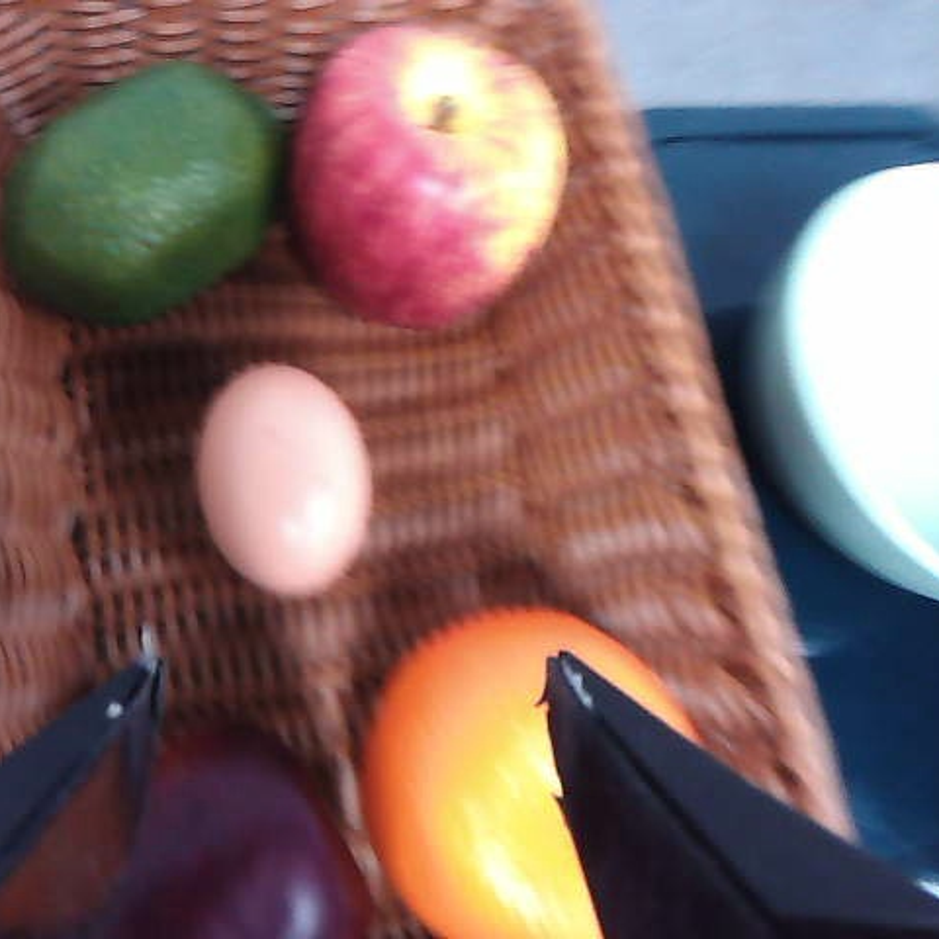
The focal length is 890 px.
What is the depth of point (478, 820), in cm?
18.5
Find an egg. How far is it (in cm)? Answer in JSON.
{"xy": [284, 480], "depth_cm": 21.5}
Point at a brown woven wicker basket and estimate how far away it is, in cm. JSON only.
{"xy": [554, 448], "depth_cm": 26.0}
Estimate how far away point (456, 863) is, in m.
0.18
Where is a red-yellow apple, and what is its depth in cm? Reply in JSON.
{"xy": [427, 177], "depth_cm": 21.3}
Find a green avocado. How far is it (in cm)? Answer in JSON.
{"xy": [139, 196], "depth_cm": 21.3}
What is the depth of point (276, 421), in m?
0.22
